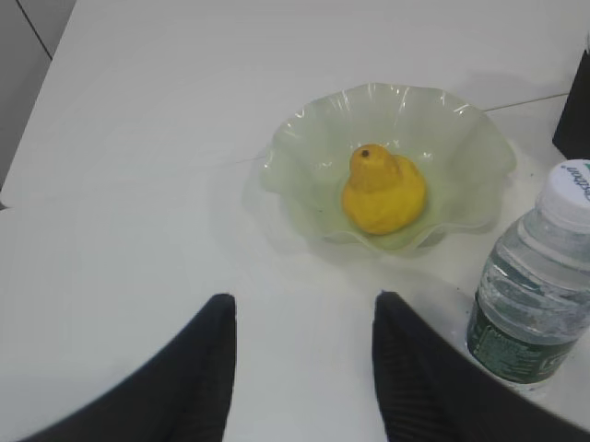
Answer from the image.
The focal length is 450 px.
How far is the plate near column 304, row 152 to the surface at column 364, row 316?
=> 18.1 cm
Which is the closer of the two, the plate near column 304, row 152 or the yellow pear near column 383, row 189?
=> the yellow pear
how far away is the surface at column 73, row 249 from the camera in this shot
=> 45.7 cm
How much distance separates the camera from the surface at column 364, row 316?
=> 36.7 cm
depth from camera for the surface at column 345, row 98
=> 47.8 cm
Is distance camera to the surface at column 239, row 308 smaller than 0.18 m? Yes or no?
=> no
